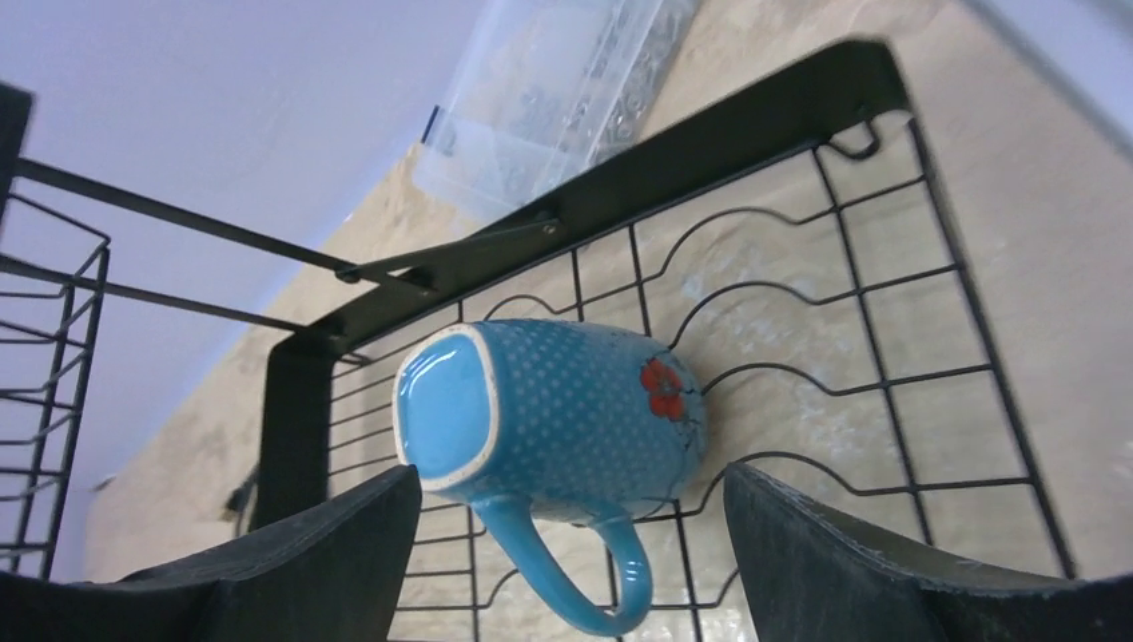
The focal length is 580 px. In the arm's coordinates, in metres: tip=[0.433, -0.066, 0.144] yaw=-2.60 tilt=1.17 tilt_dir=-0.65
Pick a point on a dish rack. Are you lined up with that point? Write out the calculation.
Dish rack: pixel (788, 121)
Going straight down, the gripper lands at: (749, 482)
Offset right in the picture ≈ 0.039 m
Offset up in the picture ≈ 0.133 m
Picture right, in the arm's axes = (cos(yaw), sin(yaw)) = (cos(-2.60), sin(-2.60)) = (-0.857, -0.516)
Picture up, in the arm's axes = (-sin(yaw), cos(yaw)) = (0.516, -0.857)
Move = offset right * picture right + offset up * picture up = 0.039 * (-0.857, -0.516) + 0.133 * (0.516, -0.857) = (0.035, -0.134) m
Goal = tip + move = (0.433, -0.066) + (0.035, -0.134) = (0.468, -0.200) m
Distance to move = sqrt(0.035^2 + (-0.134)^2) = 0.138 m
Lined up (within 0.02 m)? 0.138 >= 0.02, so no
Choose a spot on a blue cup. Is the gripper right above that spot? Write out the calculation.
Blue cup: pixel (548, 408)
Going straight down, the gripper lands at: (749, 482)
Offset right in the picture ≈ -0.017 m
Offset up in the picture ≈ 0.018 m
Picture right, in the arm's axes = (cos(yaw), sin(yaw)) = (cos(-2.60), sin(-2.60)) = (-0.857, -0.516)
Picture up, in the arm's axes = (-sin(yaw), cos(yaw)) = (0.516, -0.857)
Move = offset right * picture right + offset up * picture up = -0.017 * (-0.857, -0.516) + 0.018 * (0.516, -0.857) = (0.024, -0.007) m
Goal = tip + move = (0.433, -0.066) + (0.024, -0.007) = (0.457, -0.073) m
Distance to move = sqrt(0.024^2 + (-0.007)^2) = 0.025 m
Lined up (within 0.02 m)? 0.025 >= 0.02, so no
